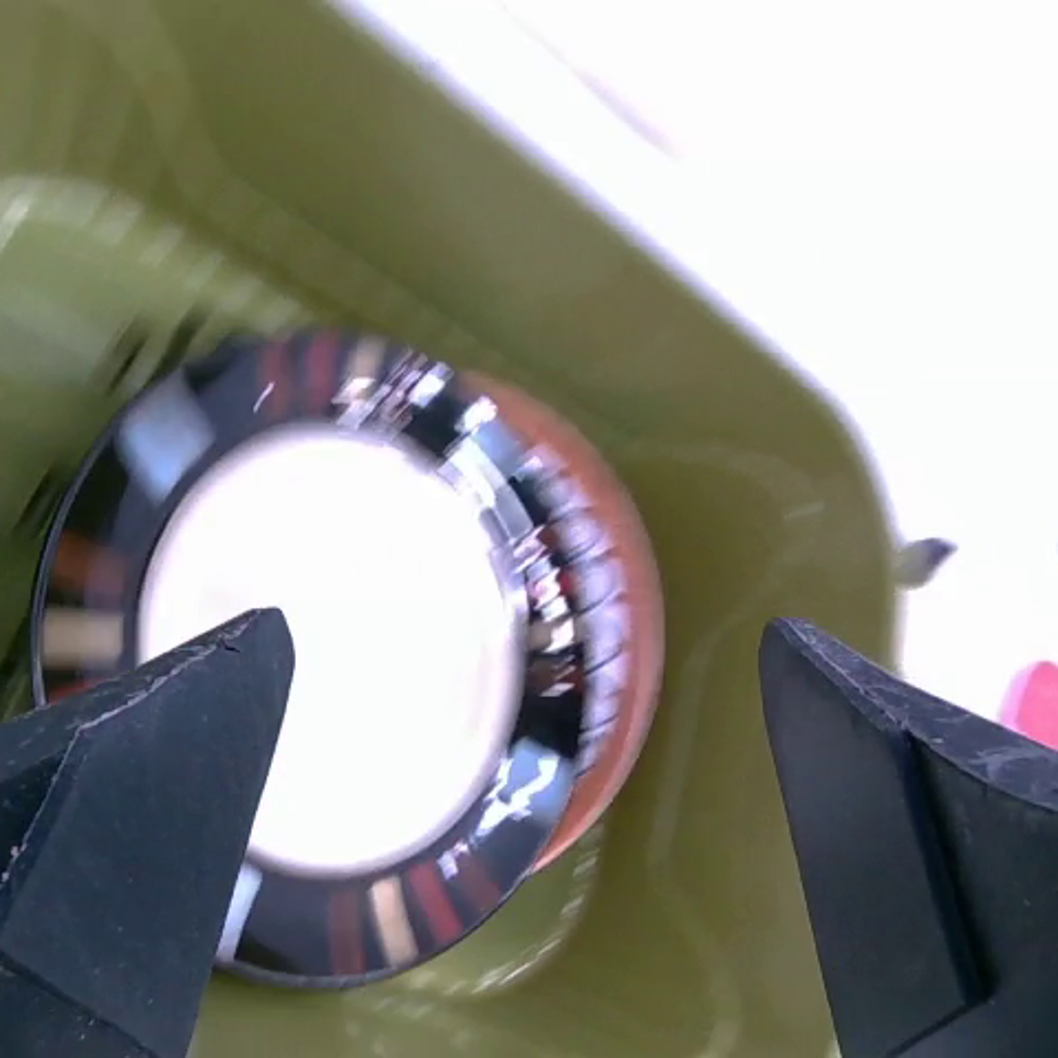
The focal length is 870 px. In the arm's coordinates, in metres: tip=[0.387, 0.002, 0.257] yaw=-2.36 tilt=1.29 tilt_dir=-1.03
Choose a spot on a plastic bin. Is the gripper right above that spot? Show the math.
Plastic bin: at (91, 166)
Going straight down, the gripper lands at: (231, 711)
Gap right in the picture ≈ -0.063 m
Gap up in the picture ≈ 0.186 m
Picture right, in the arm's axes = (cos(yaw), sin(yaw)) = (cos(-2.36), sin(-2.36)) = (-0.710, -0.704)
Picture up, in the arm's axes = (-sin(yaw), cos(yaw)) = (0.704, -0.710)
Move = gap right * picture right + gap up * picture up = -0.063 * (-0.710, -0.704) + 0.186 * (0.704, -0.710) = (0.176, -0.088) m
Goal = tip + move = (0.387, 0.002) + (0.176, -0.088) = (0.563, -0.086) m
Length of the move = sqrt(0.176^2 + (-0.088)^2) = 0.197 m
Lined up (within 0.02 m)? 0.197 >= 0.02, so no
